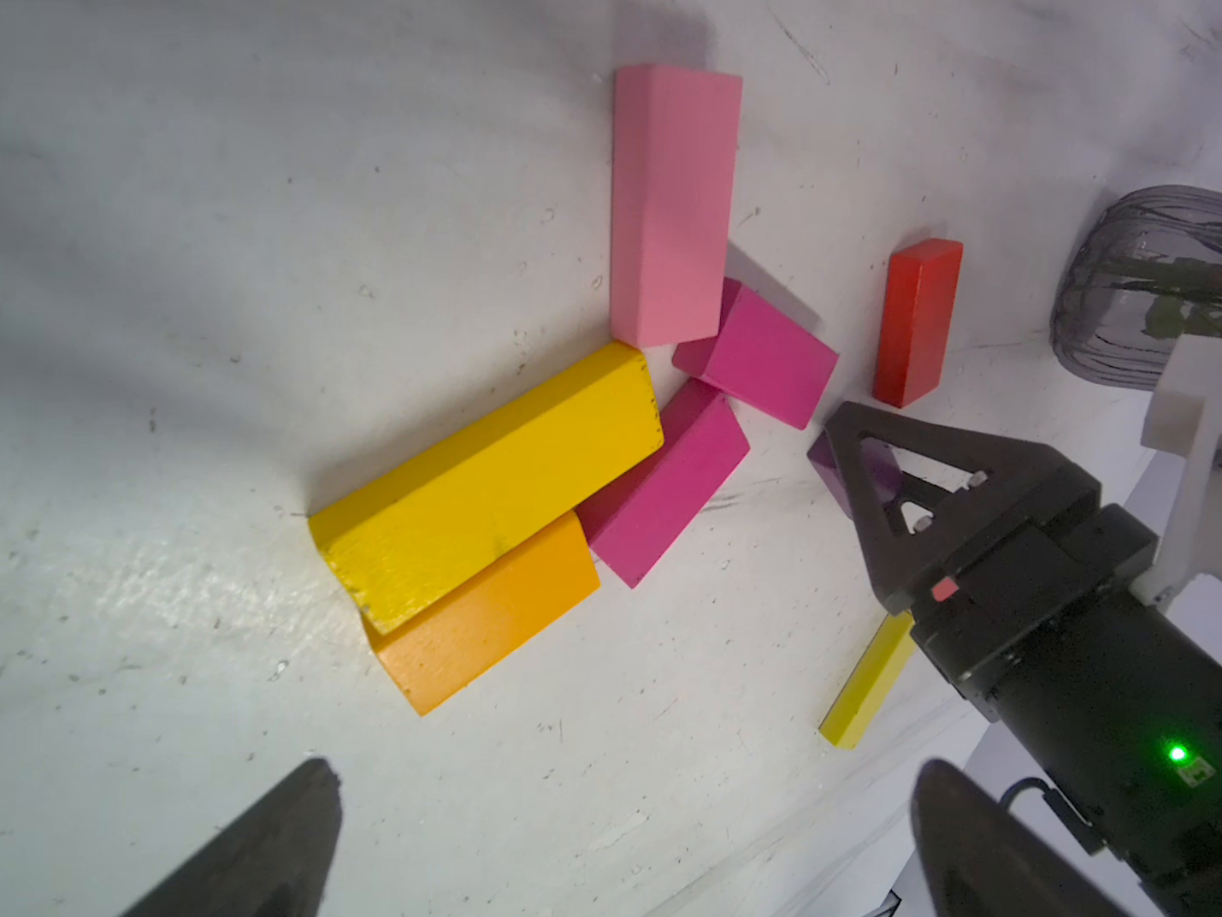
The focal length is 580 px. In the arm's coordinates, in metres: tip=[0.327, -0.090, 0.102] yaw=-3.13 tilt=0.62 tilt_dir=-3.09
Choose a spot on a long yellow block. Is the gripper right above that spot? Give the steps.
Long yellow block: at (485, 483)
Spot straight below the gripper: (472, 574)
Offset right in the picture ≈ 0.005 m
Offset up in the picture ≈ 0.023 m
Picture right, in the arm's axes = (cos(yaw), sin(yaw)) = (cos(-3.13), sin(-3.13)) = (-1.000, -0.012)
Picture up, in the arm's axes = (-sin(yaw), cos(yaw)) = (0.012, -1.000)
Move = offset right × picture right + offset up × picture up = 0.005 × (-1.000, -0.012) + 0.023 × (0.012, -1.000) = (-0.005, -0.023) m
New position = tip + move = (0.327, -0.090) + (-0.005, -0.023) = (0.322, -0.113) m
Length of the move = √((-0.005)² + (-0.023)²) = 0.024 m
Lined up (within 0.02 m)? 0.024 ≥ 0.02, so no
